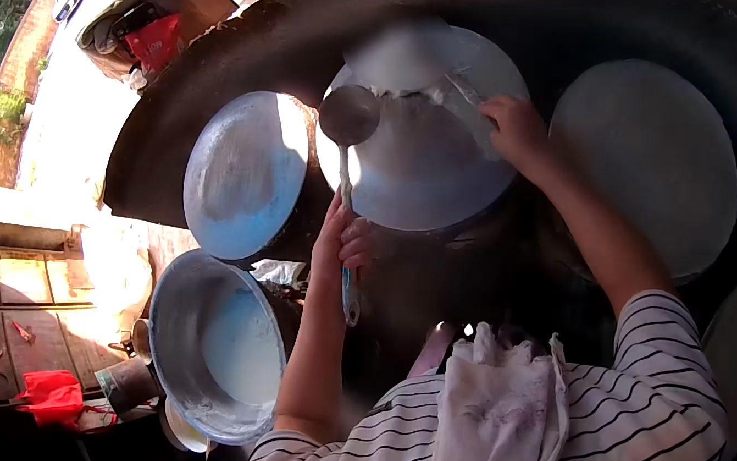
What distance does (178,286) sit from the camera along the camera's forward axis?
0.918 meters

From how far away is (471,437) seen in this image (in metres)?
0.180

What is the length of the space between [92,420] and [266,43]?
205.3 centimetres

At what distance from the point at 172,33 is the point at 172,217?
94.4 cm

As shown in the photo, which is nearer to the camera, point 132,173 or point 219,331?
point 132,173

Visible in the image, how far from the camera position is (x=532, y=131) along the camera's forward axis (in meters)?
0.392

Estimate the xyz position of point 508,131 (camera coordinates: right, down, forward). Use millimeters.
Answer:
(179, -125, 392)

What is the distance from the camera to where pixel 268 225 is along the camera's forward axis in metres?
0.630

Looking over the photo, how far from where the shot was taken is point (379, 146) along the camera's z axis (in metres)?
0.547

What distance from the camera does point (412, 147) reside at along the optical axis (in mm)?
525

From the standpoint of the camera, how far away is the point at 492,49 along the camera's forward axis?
482 millimetres

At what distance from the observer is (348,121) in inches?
19.29

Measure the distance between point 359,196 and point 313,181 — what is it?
10.4 cm

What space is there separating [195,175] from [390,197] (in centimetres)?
50.1

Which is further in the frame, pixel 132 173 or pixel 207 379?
pixel 207 379

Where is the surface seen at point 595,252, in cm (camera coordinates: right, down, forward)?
(26.6, 2.8, 33.1)

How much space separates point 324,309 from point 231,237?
347mm

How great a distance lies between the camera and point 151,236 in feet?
6.866

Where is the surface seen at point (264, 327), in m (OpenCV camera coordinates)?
(-0.305, 0.287, 0.931)

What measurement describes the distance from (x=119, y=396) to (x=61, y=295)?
1.068 m
